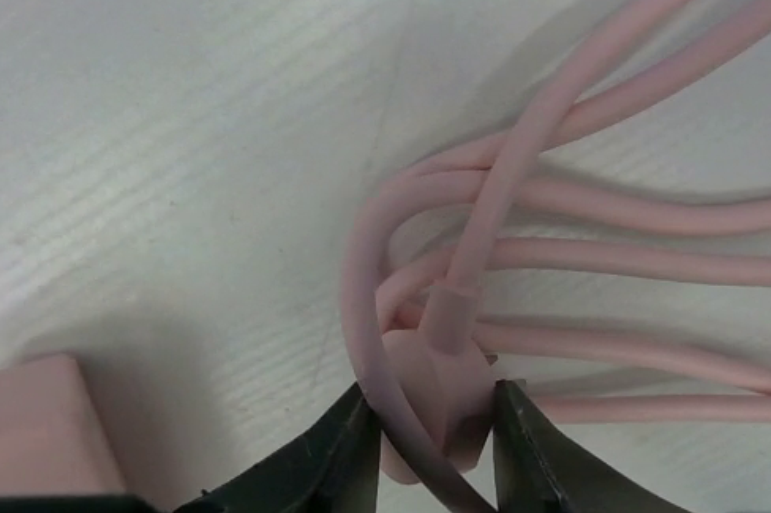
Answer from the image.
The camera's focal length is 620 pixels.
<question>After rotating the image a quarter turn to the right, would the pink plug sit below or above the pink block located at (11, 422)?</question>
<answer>below</answer>
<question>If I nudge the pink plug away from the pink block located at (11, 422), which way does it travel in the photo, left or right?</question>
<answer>right</answer>
